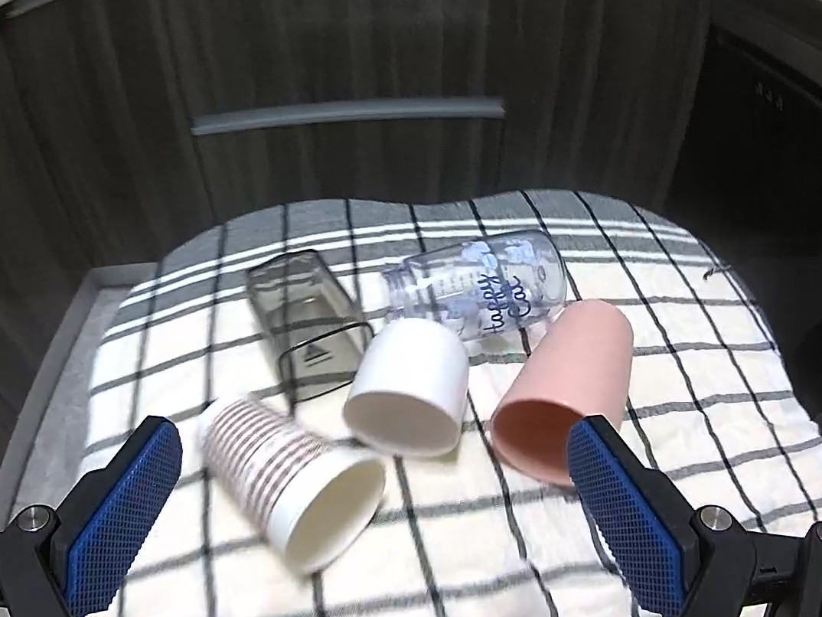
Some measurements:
The true width of the white cup at (406, 397) is 2.5 inches.
From where the picture was taken, the checked cloth at (456, 608) is about 8.0 inches away.
The range from the camera to the smooth pink cup at (559, 391) is 8.7 inches.
